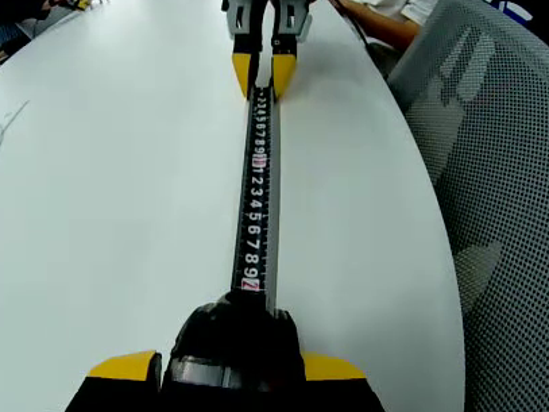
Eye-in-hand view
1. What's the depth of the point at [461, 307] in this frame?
183 mm
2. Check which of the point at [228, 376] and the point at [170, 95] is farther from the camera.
the point at [170, 95]
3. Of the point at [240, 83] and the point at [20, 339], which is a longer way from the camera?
the point at [240, 83]
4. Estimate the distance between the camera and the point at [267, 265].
179 mm
